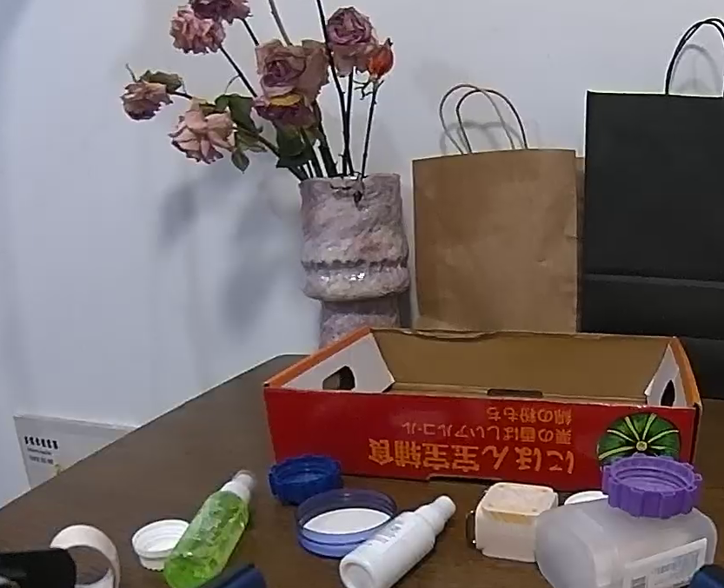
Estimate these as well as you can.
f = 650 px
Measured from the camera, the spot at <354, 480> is 484 mm away.
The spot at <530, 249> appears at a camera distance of 723 mm.
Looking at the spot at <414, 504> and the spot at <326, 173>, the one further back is the spot at <326, 173>.
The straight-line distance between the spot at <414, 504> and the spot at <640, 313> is 351 mm.
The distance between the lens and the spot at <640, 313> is 637 mm.
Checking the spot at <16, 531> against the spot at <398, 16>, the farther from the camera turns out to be the spot at <398, 16>.
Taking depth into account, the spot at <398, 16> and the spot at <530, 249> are 372 mm apart.
